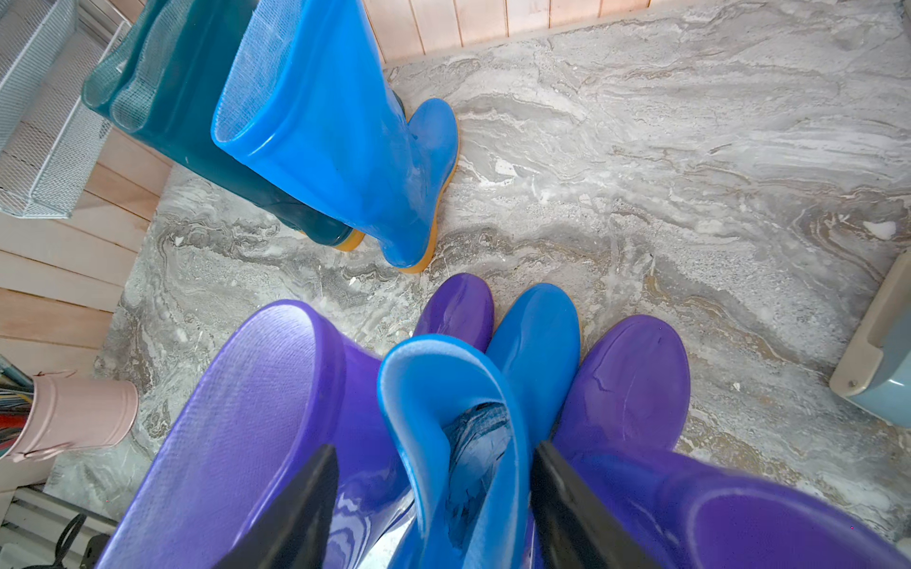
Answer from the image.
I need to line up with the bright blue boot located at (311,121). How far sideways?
left by 8cm
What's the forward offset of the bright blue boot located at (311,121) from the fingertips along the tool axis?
16cm
